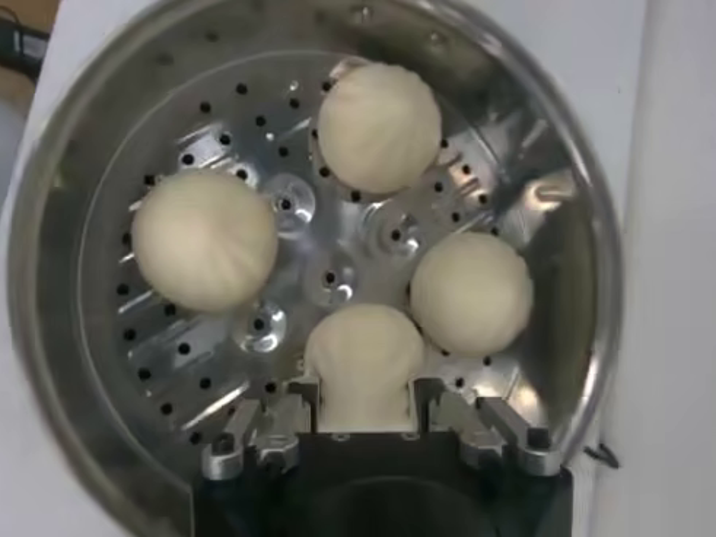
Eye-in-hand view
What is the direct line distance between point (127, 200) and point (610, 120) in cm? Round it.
51
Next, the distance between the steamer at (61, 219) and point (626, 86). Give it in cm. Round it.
59
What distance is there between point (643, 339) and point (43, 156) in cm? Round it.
55
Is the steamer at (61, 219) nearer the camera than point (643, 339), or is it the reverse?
steamer at (61, 219)
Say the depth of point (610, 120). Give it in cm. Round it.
54
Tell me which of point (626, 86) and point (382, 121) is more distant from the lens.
point (626, 86)
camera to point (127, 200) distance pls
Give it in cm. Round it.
27
